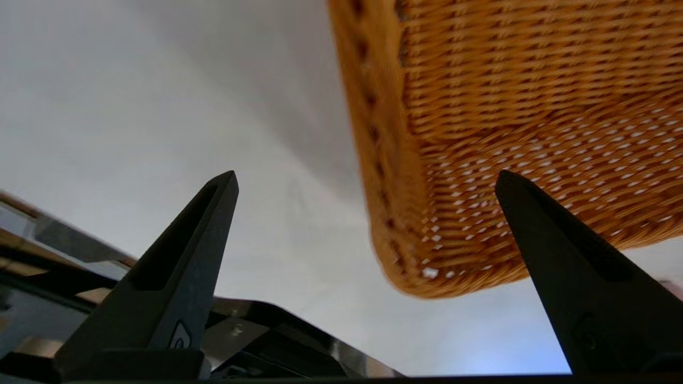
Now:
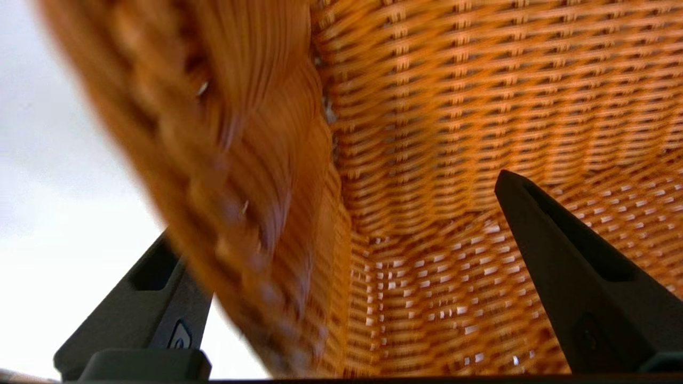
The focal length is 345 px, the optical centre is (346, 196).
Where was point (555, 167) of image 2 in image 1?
[588, 92]
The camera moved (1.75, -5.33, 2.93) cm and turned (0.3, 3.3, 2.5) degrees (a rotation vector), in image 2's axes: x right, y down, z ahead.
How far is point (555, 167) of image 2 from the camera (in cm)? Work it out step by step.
In image 1: (588, 92)
Lens distortion: small
Corrected for the turn = (588, 92) rotated by (-0.3, -3.3, -2.5) degrees = (555, 88)
Parallax in y = 88 - 167 = -79 px
Pixels from centre = 88 - 196 = -108 px
Depth = (focal length × move down - pixels from centre × move ahead) / parallax = (345 × (-5.33) - (-108) × 2.93) / (-79) = (-1838.85 - (-316.44)) / (-79) = -1522.41 / (-79) = 19.3 cm
